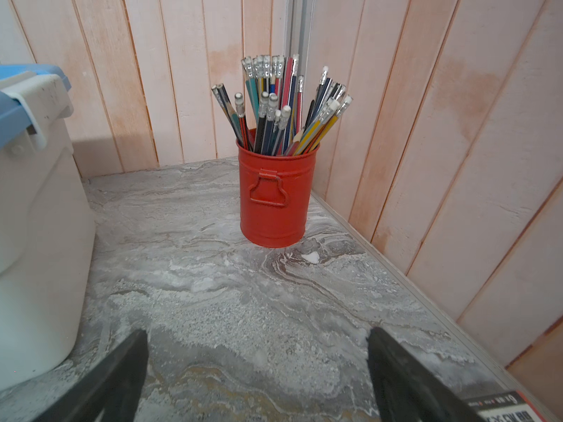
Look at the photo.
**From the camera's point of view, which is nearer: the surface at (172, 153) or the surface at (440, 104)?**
In this photo, of the surface at (172, 153) and the surface at (440, 104), the one closer to the camera is the surface at (440, 104).

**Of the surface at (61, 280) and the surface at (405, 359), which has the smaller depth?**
When the surface at (61, 280) and the surface at (405, 359) are compared by distance to the camera, the closer is the surface at (405, 359).

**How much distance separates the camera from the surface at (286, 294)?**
The camera is separated from the surface at (286, 294) by 248 millimeters.

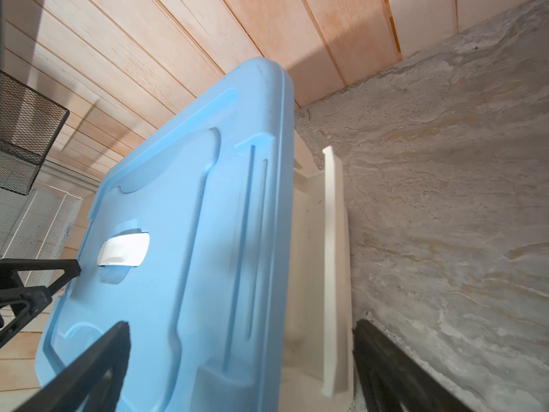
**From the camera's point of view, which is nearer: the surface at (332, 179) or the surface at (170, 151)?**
In this photo, of the surface at (332, 179) and the surface at (170, 151), the one closer to the camera is the surface at (332, 179).

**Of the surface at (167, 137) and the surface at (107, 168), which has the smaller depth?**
When the surface at (167, 137) and the surface at (107, 168) are compared by distance to the camera, the closer is the surface at (167, 137).

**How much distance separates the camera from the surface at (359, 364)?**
The camera is separated from the surface at (359, 364) by 97 millimeters.

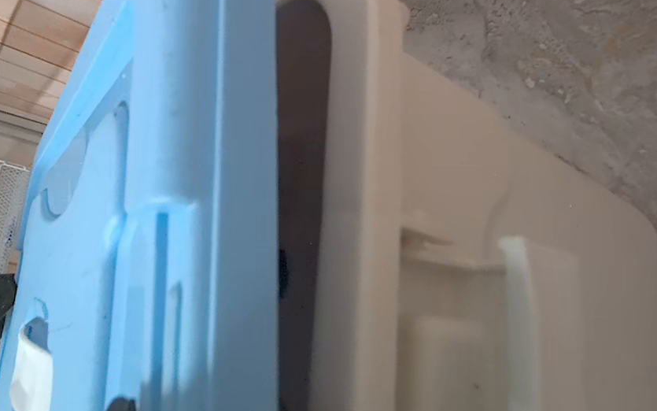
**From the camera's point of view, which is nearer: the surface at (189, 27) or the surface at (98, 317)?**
In this photo, of the surface at (189, 27) and the surface at (98, 317), the one closer to the camera is the surface at (189, 27).

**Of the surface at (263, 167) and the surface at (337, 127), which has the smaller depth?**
When the surface at (263, 167) and the surface at (337, 127) are compared by distance to the camera, the closer is the surface at (263, 167).

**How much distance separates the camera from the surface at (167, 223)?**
The camera is separated from the surface at (167, 223) by 78 millimeters.

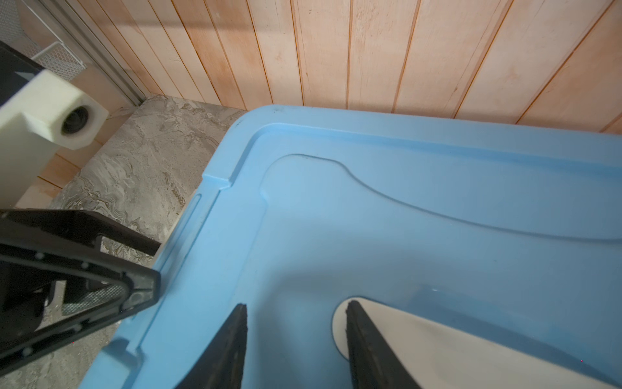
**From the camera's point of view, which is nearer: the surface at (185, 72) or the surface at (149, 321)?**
In this photo, of the surface at (185, 72) and the surface at (149, 321), the one closer to the camera is the surface at (149, 321).

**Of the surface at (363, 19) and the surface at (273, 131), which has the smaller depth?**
When the surface at (363, 19) and the surface at (273, 131) are compared by distance to the camera, the closer is the surface at (273, 131).

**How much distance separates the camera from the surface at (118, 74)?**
The camera is separated from the surface at (118, 74) by 527 millimeters.

